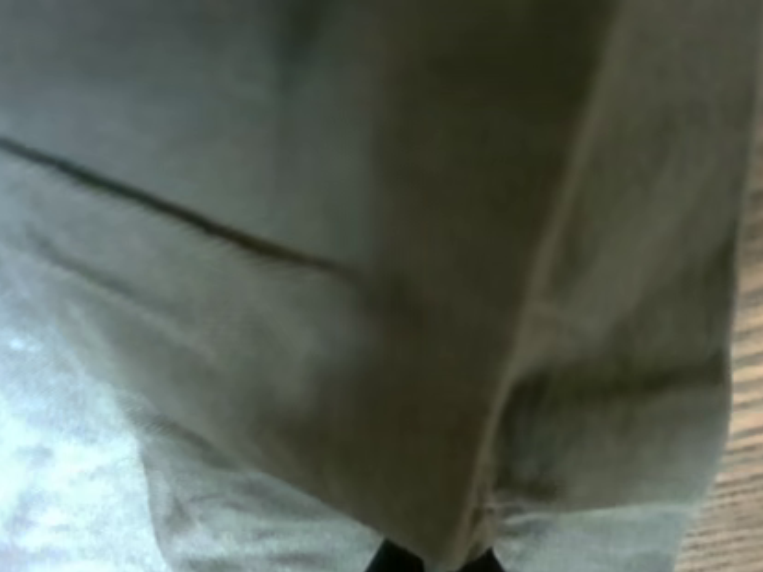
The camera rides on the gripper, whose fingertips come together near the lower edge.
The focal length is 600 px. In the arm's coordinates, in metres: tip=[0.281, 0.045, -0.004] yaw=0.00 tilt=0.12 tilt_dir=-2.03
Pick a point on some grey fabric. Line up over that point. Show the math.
Grey fabric: at (358, 214)
Going straight down, the gripper lands at: (433, 529)
Error right in the picture ≈ -0.009 m
Error up in the picture ≈ 0.054 m
Picture right, in the arm's axes = (cos(yaw), sin(yaw)) = (cos(0.00), sin(0.00)) = (1.000, 0.000)
Picture up, in the arm's axes = (-sin(yaw), cos(yaw)) = (0.000, 1.000)
Move = error right × picture right + error up × picture up = -0.009 × (1.000, 0.000) + 0.054 × (0.000, 1.000) = (-0.009, 0.054) m
Goal = tip + move = (0.281, 0.045) + (-0.009, 0.054) = (0.272, 0.099) m
Distance to move = √((-0.009)² + 0.054²) = 0.055 m
Lined up to begin with (within 0.02 m)? 0.055 ≥ 0.02, so no
